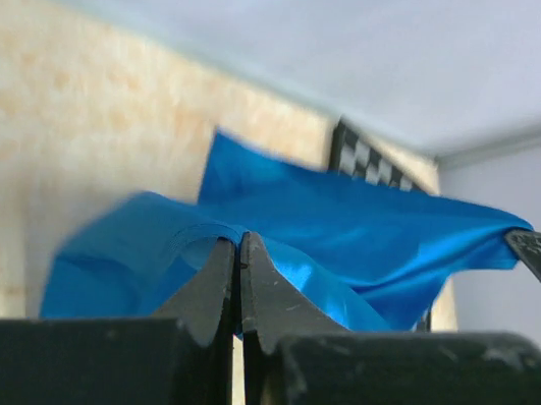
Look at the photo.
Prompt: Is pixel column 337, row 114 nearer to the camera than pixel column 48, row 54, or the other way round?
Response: Pixel column 48, row 54.

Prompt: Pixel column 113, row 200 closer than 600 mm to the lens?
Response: Yep.

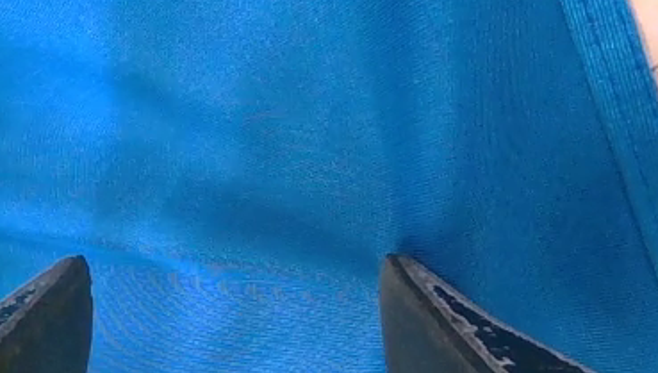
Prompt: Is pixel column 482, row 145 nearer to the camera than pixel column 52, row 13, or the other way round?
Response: Pixel column 482, row 145.

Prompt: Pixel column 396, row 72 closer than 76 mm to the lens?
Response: Nope.

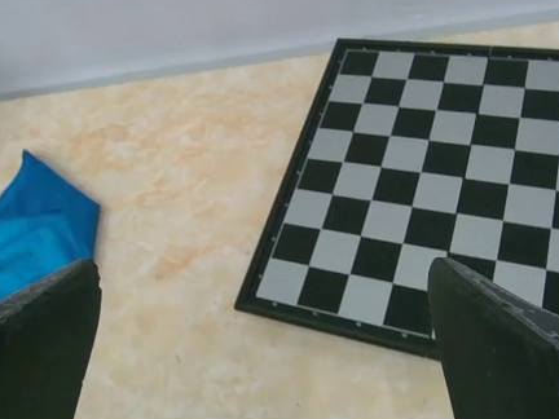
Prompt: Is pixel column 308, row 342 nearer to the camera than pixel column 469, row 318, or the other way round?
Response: Pixel column 469, row 318.

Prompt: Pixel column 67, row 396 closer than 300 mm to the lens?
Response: Yep.

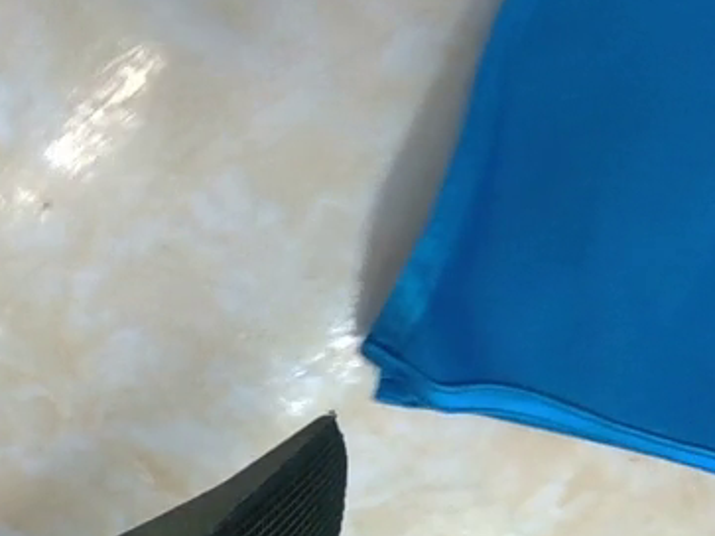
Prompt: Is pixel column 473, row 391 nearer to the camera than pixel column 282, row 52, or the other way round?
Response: Pixel column 282, row 52.

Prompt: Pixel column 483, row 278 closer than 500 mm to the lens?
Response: Yep.

